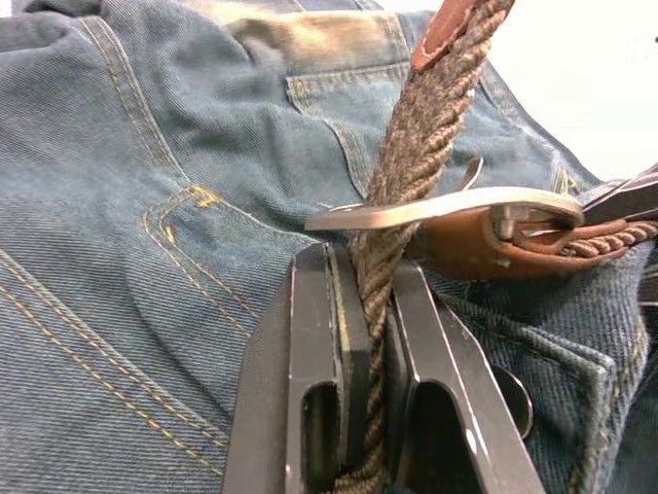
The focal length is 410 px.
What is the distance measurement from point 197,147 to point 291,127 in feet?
0.167

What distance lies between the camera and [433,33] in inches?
3.00

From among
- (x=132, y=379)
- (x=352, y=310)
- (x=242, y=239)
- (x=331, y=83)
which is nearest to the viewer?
(x=352, y=310)

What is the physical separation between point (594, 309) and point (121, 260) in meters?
0.151

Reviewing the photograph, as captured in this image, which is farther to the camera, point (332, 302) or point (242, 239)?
point (242, 239)

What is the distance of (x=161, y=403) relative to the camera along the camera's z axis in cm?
12.2

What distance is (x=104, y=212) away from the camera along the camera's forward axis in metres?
0.168

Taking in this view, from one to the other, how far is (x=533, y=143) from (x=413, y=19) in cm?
12.8

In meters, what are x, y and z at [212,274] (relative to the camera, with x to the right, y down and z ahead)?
(-0.044, 0.011, 0.154)

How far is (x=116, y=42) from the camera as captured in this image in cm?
21.3

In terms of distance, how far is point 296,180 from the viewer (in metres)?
0.203

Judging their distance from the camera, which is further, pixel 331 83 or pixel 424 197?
pixel 331 83

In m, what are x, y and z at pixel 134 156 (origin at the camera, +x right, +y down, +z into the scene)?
(-0.093, -0.042, 0.194)

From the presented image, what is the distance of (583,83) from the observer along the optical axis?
1.246ft

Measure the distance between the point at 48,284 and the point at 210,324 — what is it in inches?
2.38

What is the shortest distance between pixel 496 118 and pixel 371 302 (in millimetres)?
266

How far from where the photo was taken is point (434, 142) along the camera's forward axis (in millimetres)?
67

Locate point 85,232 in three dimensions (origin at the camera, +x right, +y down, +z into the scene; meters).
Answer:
(-0.096, -0.005, 0.160)

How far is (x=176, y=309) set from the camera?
0.142 meters

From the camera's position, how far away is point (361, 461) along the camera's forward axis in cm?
6.5

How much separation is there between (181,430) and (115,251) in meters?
0.074

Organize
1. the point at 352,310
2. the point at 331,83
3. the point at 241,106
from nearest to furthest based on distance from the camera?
the point at 352,310, the point at 241,106, the point at 331,83

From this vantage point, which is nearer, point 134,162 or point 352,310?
point 352,310
